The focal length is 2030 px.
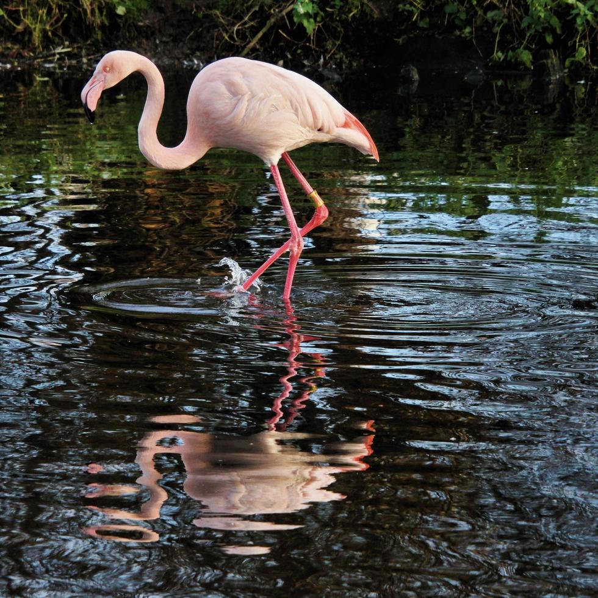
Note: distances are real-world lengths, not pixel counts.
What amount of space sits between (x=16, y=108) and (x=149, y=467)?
1964 centimetres

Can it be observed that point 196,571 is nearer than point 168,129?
Yes

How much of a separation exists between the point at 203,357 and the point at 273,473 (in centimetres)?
239

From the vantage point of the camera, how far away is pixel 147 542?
5352 millimetres

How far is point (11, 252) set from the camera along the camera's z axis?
1190cm

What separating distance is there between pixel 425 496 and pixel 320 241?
7.17m

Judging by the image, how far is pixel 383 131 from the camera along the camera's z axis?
21.6 metres

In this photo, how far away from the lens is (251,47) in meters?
32.3

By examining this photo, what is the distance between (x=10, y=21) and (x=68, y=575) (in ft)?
94.9

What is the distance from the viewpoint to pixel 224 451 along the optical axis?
255 inches

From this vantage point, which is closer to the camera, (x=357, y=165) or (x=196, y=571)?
(x=196, y=571)

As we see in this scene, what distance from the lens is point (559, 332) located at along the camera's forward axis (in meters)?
9.02

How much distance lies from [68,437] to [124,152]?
13.0 metres

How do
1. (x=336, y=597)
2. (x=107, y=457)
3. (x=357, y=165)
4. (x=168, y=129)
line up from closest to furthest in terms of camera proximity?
(x=336, y=597), (x=107, y=457), (x=357, y=165), (x=168, y=129)

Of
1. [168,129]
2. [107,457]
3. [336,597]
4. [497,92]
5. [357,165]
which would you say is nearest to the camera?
[336,597]

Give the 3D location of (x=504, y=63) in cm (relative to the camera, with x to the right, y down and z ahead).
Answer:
(326, -374, 3219)

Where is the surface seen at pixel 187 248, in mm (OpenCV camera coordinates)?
(-681, -308, 12414)

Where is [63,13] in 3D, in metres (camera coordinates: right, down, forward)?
(-3.96, -4.80, 34.09)

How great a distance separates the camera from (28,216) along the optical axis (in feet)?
45.6

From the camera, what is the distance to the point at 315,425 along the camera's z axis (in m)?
6.95

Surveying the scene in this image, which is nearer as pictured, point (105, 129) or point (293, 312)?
point (293, 312)

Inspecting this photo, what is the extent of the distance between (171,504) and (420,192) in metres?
9.89

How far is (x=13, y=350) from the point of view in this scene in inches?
337
